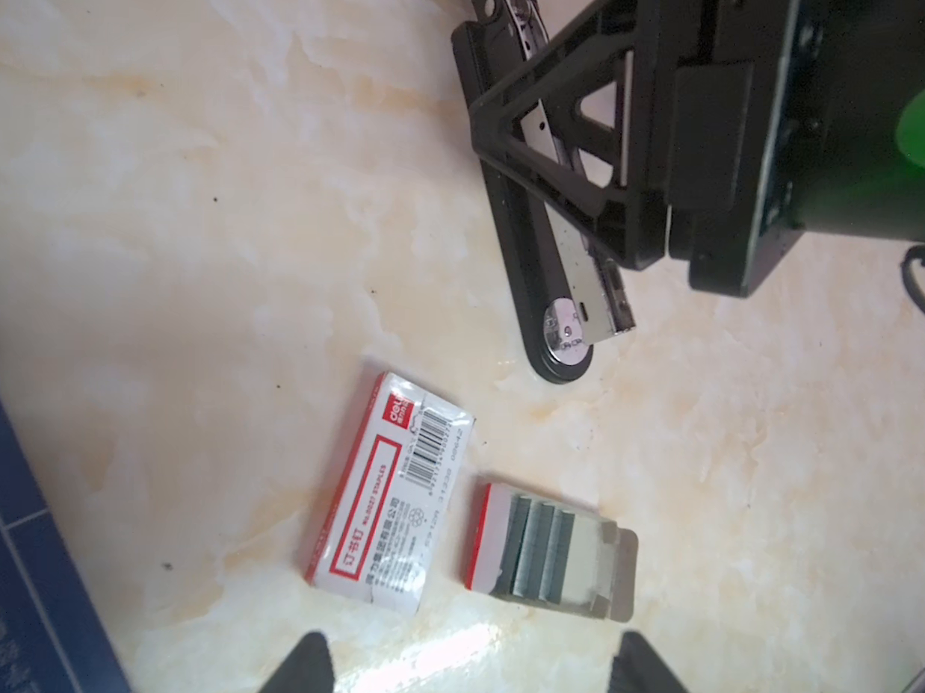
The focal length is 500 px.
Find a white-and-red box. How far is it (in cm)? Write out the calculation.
Position in the image: (382, 493)
Edge pixels: (340, 475), (445, 509)
Size in the image = sqrt((445 - 340)^2 + (509 - 475)^2) = 110 px
Physical size ≈ 3.9 cm
Depth = focal length * physical size / size in the image = 500 * 3.9 / 110 = 17.7 cm
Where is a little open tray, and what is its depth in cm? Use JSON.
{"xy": [612, 572], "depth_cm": 22.6}
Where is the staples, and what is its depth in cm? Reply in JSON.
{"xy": [540, 546], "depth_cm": 20.2}
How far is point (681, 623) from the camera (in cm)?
26.0
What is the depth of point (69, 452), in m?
0.134
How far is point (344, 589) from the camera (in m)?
0.157
